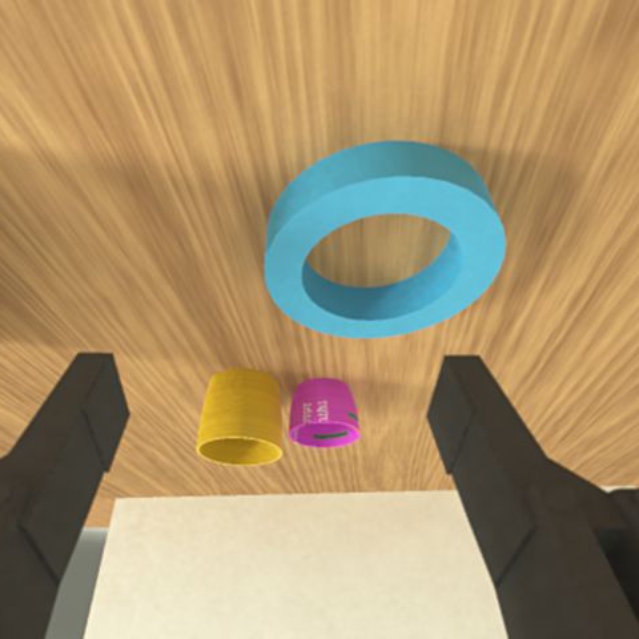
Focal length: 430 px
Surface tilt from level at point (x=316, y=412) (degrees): 88°
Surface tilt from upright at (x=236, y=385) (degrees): 6°
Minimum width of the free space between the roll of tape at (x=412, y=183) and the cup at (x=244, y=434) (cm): 9.5cm
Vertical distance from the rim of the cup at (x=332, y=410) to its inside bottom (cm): 3.2cm
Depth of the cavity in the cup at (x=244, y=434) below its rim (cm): 5.1cm
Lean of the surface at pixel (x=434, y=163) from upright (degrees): 0°
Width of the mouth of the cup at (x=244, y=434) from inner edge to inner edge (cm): 6.0cm
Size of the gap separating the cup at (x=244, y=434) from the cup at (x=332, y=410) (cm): 0.6cm
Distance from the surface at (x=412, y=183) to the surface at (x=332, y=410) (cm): 19.8cm
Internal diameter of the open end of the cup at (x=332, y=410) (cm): 5.3cm
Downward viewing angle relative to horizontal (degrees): 36°
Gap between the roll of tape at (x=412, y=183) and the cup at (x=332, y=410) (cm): 8.9cm
